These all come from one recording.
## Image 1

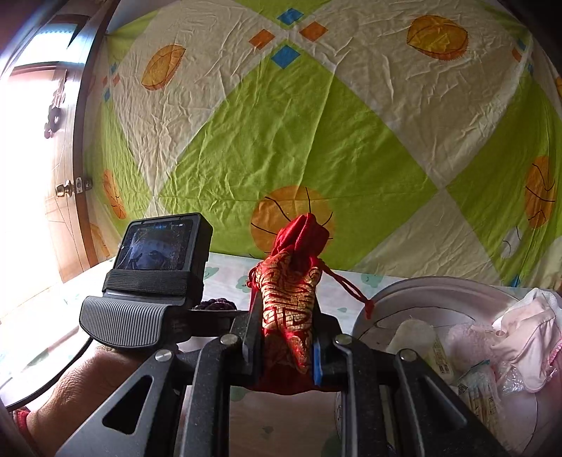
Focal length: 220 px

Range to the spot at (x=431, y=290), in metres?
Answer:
Approx. 0.235 metres.
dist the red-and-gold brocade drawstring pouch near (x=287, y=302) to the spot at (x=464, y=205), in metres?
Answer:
Approx. 0.379 metres.
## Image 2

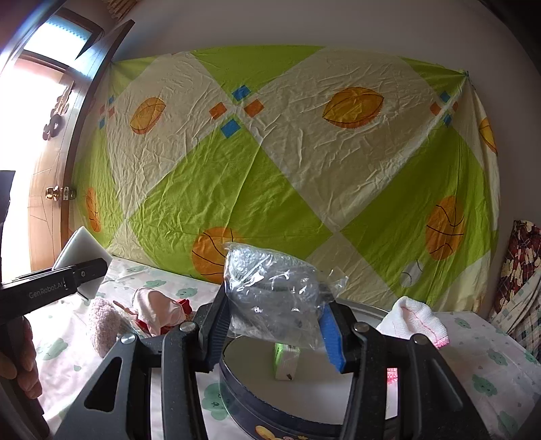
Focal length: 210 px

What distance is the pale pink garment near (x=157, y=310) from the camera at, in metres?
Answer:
Approx. 0.237 metres.
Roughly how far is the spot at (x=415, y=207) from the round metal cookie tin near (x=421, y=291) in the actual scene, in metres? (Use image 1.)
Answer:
Approx. 0.144 metres.
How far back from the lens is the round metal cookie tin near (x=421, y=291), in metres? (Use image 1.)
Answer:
Approx. 0.237 metres.
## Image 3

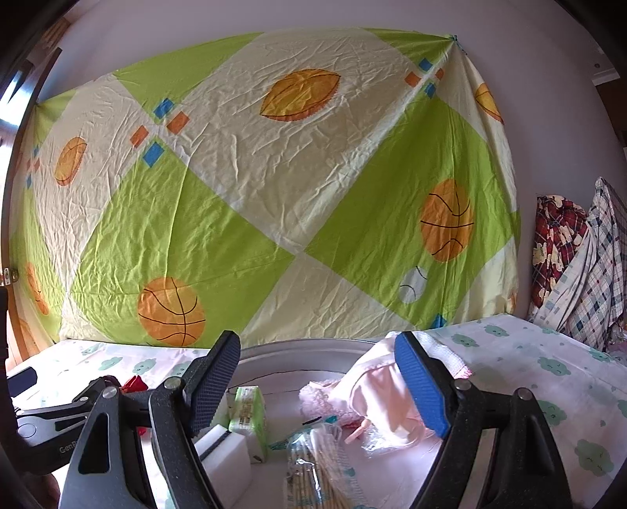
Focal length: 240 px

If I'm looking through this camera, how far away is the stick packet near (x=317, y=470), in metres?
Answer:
Approx. 0.131 metres.
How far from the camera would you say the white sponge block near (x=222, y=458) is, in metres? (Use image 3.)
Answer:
Approx. 0.114 metres.
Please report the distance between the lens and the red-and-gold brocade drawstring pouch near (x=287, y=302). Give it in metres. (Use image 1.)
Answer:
Approx. 0.098 metres.
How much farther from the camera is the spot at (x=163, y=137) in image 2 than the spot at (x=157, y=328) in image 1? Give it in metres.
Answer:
0.366 metres.
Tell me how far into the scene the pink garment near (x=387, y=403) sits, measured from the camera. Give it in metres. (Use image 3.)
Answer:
Approx. 0.159 metres.
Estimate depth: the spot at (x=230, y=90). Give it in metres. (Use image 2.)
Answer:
Approx. 0.423 metres.
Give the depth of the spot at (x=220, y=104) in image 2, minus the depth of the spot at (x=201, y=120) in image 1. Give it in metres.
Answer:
0.095 metres.
